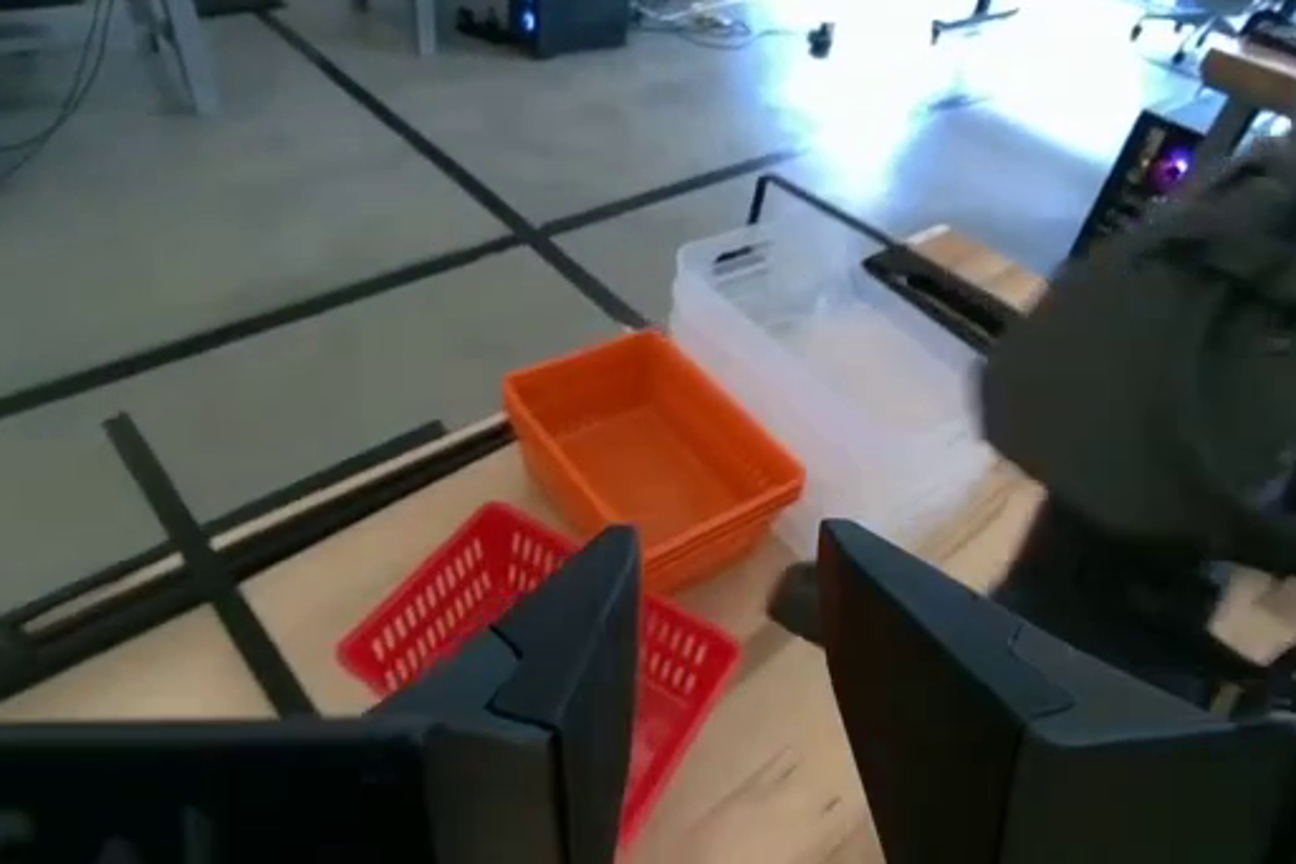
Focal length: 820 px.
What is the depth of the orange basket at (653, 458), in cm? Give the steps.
Real size: about 16.2 cm
Edges: (552, 362), (743, 554)
Apparent size = sqrt((743 - 552)^2 + (554 - 362)^2) = 271 px
Depth = focal length * real size / apparent size = 820 * 16.2 / 271 = 49.0 cm
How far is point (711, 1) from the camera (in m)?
4.074
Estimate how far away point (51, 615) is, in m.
0.451
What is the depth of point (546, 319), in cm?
210.2
